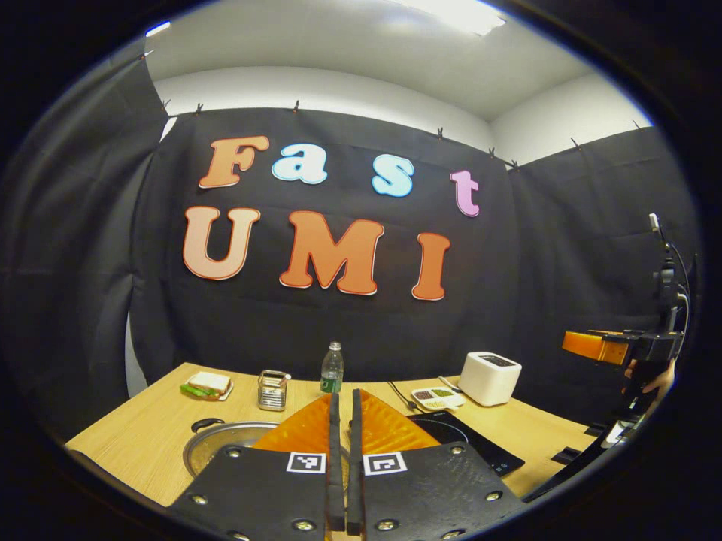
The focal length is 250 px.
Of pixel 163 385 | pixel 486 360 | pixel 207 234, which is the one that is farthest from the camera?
pixel 207 234

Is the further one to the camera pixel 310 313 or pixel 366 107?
pixel 366 107

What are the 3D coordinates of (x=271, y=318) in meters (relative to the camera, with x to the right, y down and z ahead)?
(-0.336, 0.208, 0.842)

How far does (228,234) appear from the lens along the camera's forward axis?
802 millimetres

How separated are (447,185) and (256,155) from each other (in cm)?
88.9

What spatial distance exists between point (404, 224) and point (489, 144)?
151.8 centimetres

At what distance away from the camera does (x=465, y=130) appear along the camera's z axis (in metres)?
1.512

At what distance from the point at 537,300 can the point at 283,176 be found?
1250mm

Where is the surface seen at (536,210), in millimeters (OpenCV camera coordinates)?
(892, -345, 938)

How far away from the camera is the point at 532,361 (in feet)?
2.593

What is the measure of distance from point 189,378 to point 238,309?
35.7 centimetres

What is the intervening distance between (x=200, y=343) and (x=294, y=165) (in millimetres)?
908

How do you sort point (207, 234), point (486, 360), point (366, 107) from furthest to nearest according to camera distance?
point (366, 107) > point (207, 234) > point (486, 360)

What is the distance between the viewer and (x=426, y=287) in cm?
98.9

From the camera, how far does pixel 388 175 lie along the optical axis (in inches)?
38.43

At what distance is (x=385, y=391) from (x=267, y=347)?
0.481 meters

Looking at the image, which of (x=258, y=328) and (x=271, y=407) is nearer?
(x=271, y=407)

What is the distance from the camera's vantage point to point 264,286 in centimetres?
83.6

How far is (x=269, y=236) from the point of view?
33.26 inches

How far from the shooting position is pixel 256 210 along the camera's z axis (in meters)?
0.834

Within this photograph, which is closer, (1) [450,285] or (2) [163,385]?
(2) [163,385]

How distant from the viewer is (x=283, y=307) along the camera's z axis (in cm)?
85.3

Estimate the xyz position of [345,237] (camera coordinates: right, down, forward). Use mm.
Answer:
(-58, -143, 912)
